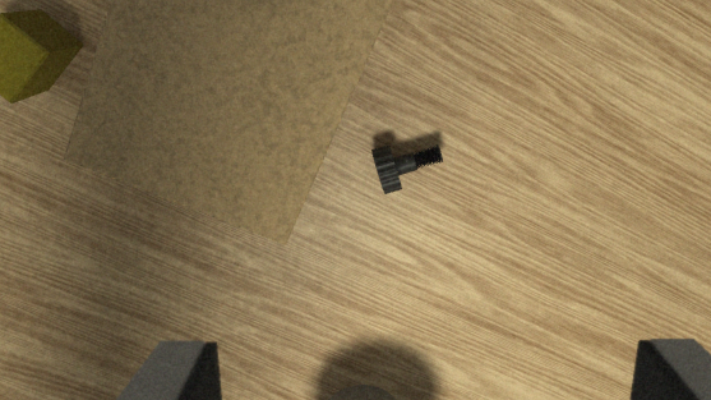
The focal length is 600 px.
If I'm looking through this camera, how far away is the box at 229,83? 0.228m
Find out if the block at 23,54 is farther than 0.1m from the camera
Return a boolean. true
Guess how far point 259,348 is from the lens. 0.359m
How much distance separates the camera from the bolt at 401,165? 0.304m
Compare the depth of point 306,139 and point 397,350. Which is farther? point 397,350
